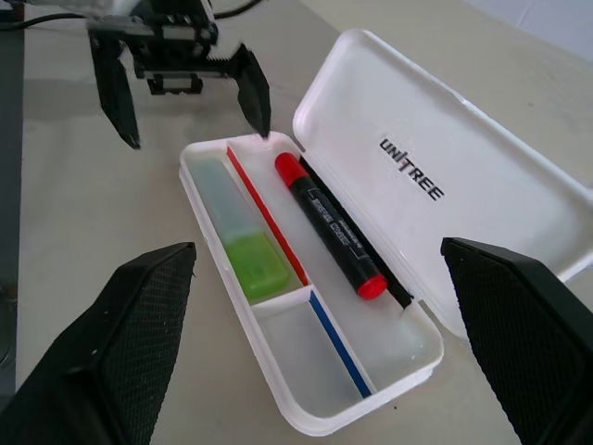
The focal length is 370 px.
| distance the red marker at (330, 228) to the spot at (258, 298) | 6.5 cm. |
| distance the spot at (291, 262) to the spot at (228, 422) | 9.0 cm. |
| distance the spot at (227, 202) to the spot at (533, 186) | 17.2 cm. |
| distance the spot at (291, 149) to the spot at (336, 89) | 5.6 cm. |
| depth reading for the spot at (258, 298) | 19.4 cm. |
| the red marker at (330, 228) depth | 22.8 cm. |
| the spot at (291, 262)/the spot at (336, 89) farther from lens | The spot at (336, 89). |
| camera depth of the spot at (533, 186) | 17.1 cm. |
